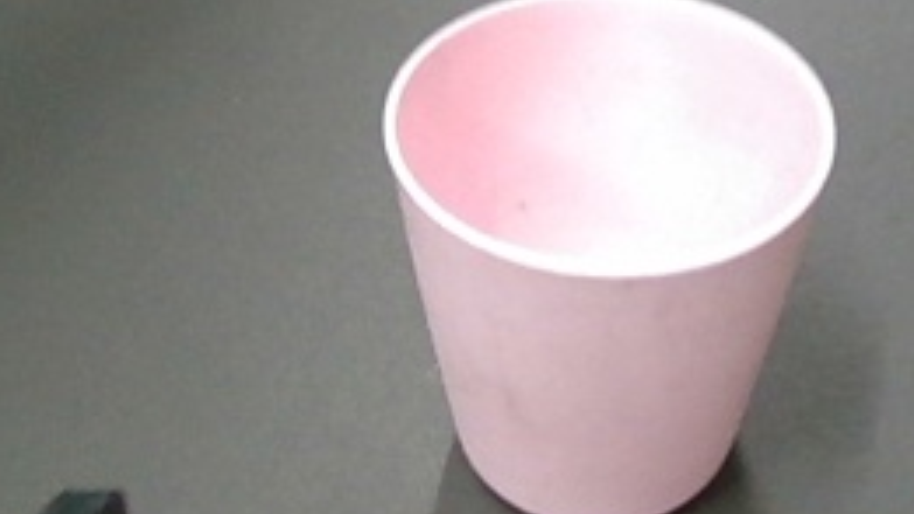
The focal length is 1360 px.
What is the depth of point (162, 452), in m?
0.269
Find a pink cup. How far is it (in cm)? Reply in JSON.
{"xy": [614, 155], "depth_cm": 27.2}
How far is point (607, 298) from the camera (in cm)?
20.5
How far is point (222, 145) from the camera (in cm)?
34.4
